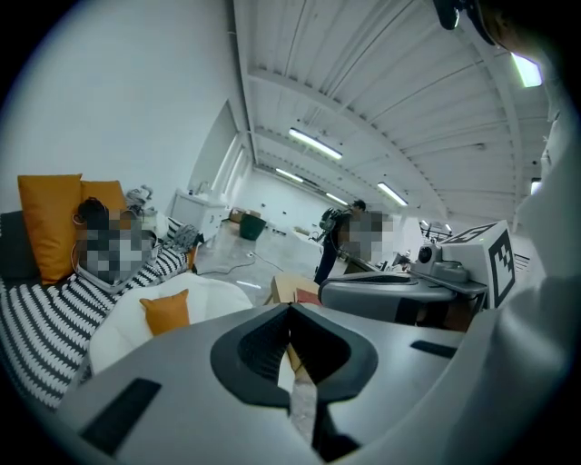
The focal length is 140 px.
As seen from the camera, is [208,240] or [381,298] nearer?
[381,298]

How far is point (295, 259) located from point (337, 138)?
9.513ft

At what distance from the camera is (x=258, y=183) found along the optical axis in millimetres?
4537

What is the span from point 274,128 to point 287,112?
2.696 ft

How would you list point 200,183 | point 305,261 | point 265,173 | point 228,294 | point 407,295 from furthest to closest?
point 265,173 → point 305,261 → point 200,183 → point 228,294 → point 407,295

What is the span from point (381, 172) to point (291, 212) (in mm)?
3002

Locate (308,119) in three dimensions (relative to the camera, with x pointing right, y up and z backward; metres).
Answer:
(0.336, 2.194, -2.205)

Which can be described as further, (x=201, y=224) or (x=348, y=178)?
(x=348, y=178)

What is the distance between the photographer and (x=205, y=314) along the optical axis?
536 millimetres

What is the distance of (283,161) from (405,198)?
418.8cm

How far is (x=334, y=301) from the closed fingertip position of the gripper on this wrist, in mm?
29

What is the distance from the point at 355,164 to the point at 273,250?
3107 mm

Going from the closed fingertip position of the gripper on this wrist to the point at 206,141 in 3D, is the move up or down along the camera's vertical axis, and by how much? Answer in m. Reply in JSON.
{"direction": "up", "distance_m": 1.544}

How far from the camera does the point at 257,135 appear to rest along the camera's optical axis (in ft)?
10.69

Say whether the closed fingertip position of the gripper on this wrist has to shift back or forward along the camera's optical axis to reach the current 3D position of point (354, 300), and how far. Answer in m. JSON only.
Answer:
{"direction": "back", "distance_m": 0.022}

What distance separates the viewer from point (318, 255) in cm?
335.7

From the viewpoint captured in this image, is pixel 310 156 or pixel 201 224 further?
pixel 310 156

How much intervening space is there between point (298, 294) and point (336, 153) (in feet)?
9.00

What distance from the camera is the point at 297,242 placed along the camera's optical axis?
3433 mm

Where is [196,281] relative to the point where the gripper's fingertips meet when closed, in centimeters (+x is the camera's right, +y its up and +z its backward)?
(-45.0, -17.9, -44.0)

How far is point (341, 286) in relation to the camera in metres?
0.10

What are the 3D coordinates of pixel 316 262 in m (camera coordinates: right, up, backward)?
(0.642, -0.740, -3.374)

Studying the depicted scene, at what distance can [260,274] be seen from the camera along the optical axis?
2072 mm

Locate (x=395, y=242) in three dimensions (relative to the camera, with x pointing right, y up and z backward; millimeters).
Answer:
(3570, -322, -4031)

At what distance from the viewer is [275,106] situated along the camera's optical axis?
2082 millimetres

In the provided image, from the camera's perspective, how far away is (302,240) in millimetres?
3321

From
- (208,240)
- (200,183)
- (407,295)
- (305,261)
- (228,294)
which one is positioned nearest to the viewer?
(407,295)
